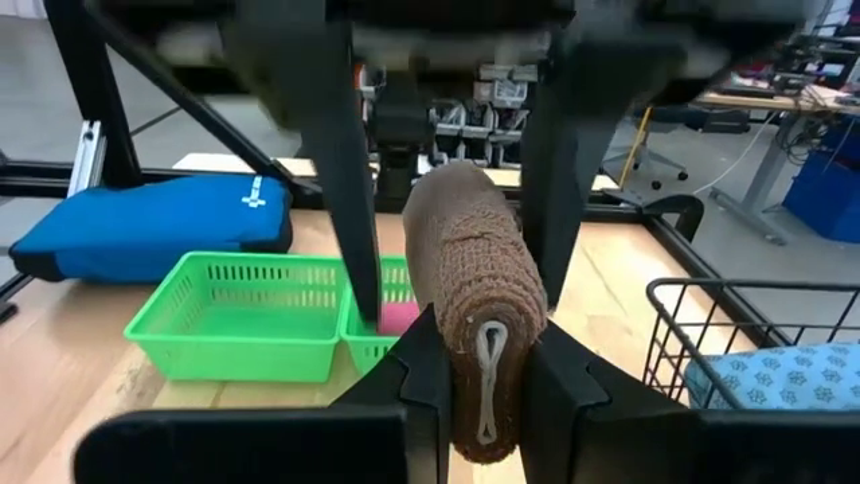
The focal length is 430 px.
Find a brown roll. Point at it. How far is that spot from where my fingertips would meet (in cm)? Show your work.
Where the fingertips would meet: pixel (474, 318), depth ~ 10.9 cm
Brown roll: pixel (473, 269), depth ~ 8.6 cm
Ahead = object depth - fingertip depth = 8.6 - 10.9 = -2.3 cm
Right of the fingertips ~ -0.2 cm
Down from the fingertips ~ -1.3 cm
Distance = sqrt(ahead**2 + right**2 + down**2) = sqrt((-2.3)**2 + (-0.2)**2 + (-1.3)**2) = 2.6 cm
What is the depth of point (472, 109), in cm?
212.6
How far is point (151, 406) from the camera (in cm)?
31.7
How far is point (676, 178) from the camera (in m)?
3.014
